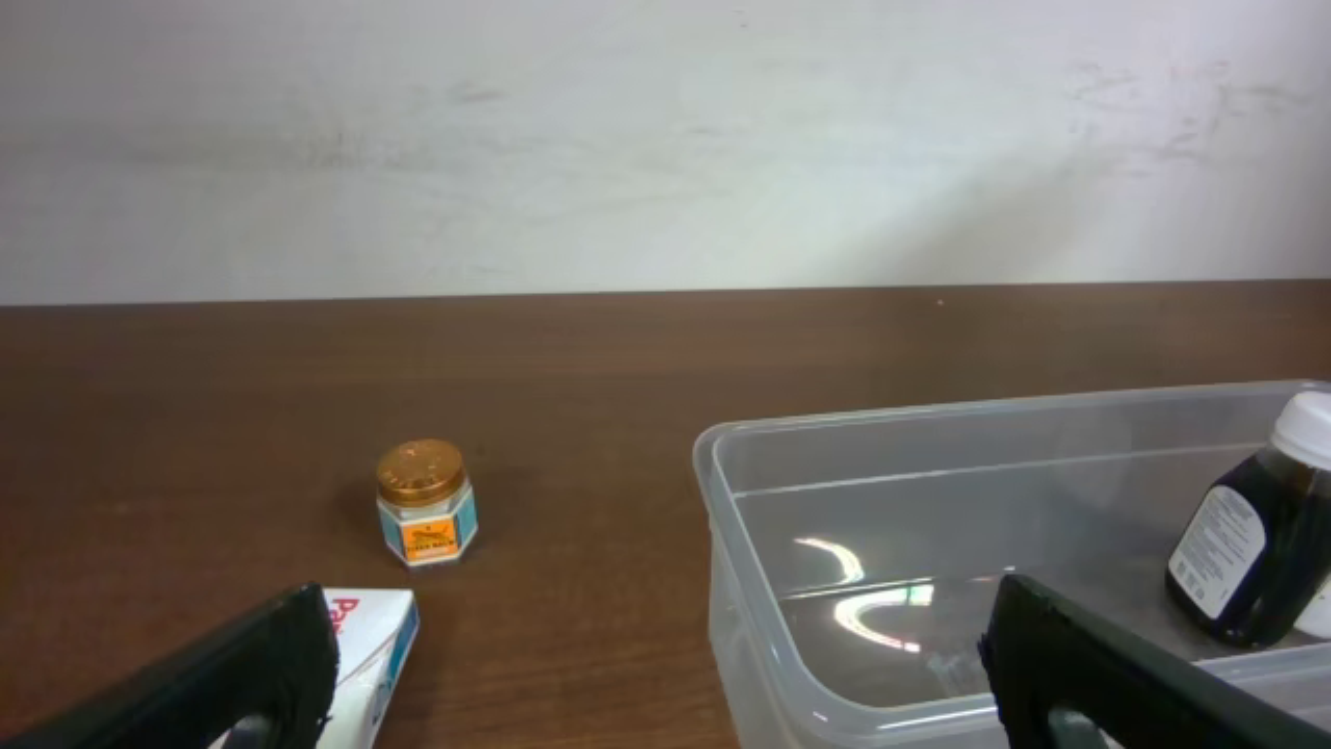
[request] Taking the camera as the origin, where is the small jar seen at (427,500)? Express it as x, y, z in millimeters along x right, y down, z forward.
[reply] [-109, 56, 305]
